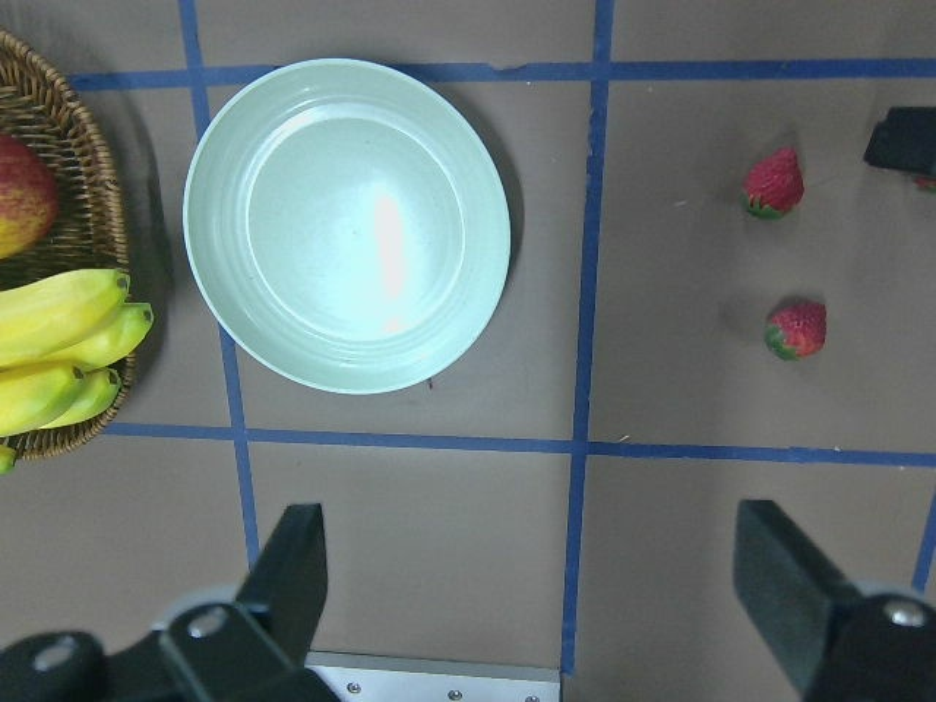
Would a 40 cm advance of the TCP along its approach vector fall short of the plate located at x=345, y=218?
no
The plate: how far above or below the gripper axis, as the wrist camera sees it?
6.3 cm up
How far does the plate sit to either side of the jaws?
10.0 cm left
